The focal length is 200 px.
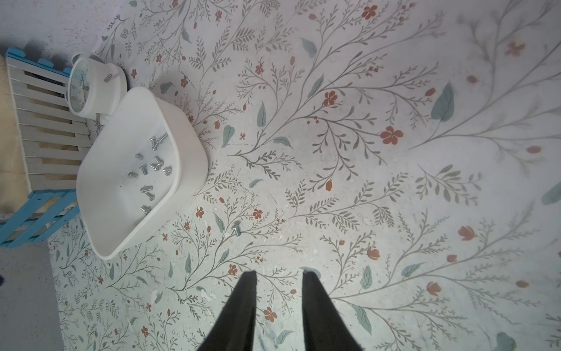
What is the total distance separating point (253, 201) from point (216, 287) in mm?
141

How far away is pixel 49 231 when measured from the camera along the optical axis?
0.484 m

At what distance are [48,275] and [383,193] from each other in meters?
0.843

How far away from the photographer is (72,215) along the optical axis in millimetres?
457

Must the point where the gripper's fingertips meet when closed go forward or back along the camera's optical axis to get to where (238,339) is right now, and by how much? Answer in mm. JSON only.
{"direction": "back", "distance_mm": 34}

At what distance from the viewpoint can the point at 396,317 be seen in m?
0.199

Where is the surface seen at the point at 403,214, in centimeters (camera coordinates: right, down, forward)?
(12.6, 4.0, 19.7)

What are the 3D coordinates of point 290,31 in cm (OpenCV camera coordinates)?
(1.5, -16.6, 24.8)

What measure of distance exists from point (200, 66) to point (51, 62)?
1.463 ft

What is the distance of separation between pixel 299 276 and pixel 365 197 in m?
0.120

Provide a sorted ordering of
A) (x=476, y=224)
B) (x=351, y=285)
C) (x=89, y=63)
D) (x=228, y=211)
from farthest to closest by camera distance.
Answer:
(x=89, y=63) → (x=228, y=211) → (x=351, y=285) → (x=476, y=224)

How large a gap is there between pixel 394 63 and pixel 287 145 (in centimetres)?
13.8

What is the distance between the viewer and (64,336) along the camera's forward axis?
497 mm

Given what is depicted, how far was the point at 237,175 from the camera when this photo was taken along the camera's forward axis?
0.281 meters

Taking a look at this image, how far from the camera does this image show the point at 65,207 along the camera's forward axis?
1.338 ft

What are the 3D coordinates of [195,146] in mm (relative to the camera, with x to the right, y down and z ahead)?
(-117, -33, 279)

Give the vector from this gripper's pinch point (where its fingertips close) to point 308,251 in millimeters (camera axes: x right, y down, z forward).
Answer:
(36, 40, 142)

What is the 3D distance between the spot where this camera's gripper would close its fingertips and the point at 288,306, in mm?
188

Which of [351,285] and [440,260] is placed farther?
[351,285]

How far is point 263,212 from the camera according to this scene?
263 millimetres

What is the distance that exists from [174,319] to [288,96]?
1.260 feet

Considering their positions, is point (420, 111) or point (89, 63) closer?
point (420, 111)

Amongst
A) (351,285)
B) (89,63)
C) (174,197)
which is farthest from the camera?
(89,63)

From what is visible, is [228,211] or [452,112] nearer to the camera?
[452,112]

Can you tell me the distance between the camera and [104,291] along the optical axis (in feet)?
1.392

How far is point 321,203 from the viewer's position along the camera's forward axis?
0.758 feet

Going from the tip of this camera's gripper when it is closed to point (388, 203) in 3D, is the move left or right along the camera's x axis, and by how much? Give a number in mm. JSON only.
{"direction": "right", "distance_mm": 113}
